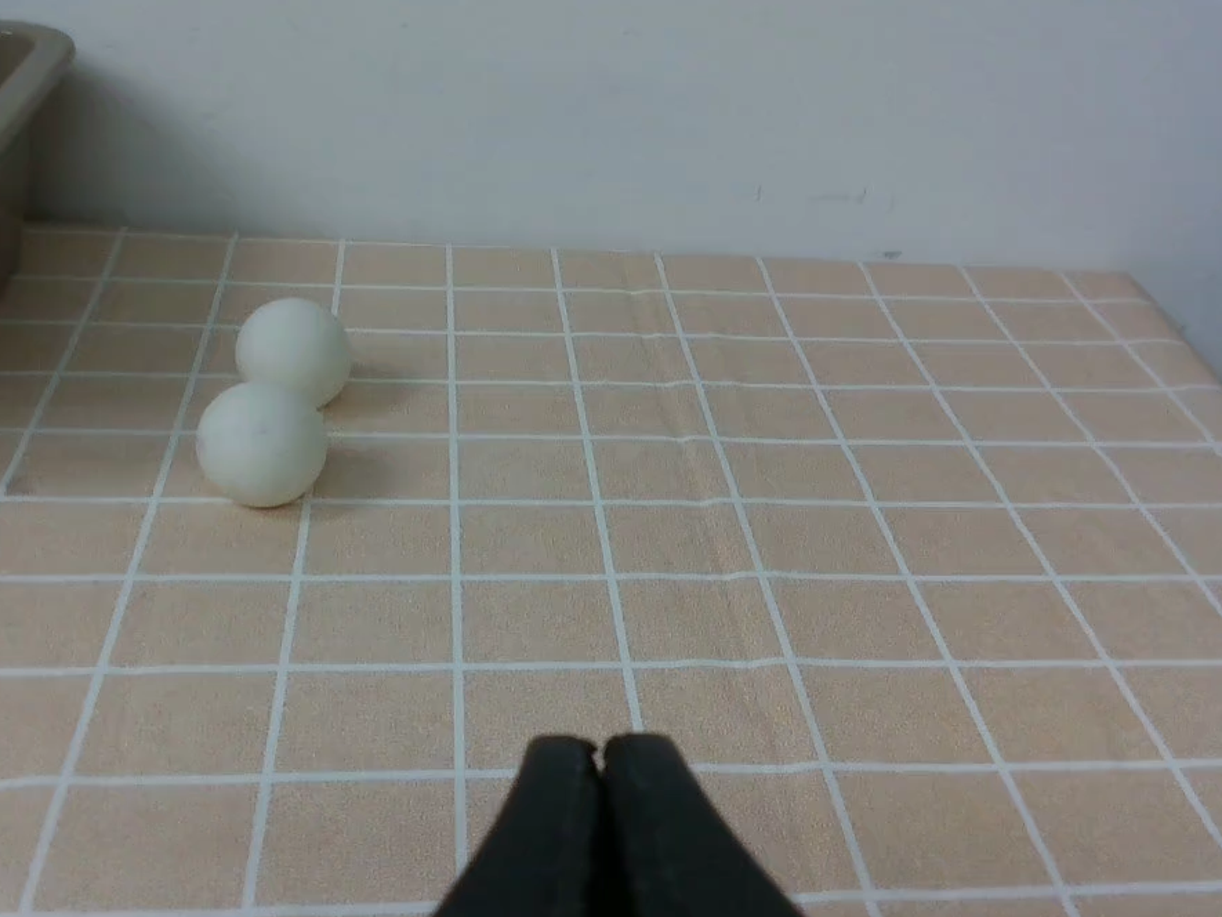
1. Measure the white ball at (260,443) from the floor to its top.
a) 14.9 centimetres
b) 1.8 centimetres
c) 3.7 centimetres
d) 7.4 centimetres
c
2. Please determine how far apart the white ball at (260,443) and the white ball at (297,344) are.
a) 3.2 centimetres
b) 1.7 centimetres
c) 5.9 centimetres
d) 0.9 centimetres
c
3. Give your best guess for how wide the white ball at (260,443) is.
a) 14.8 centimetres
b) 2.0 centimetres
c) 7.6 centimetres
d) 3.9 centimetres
d
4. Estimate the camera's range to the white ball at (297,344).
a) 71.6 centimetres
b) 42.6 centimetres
b
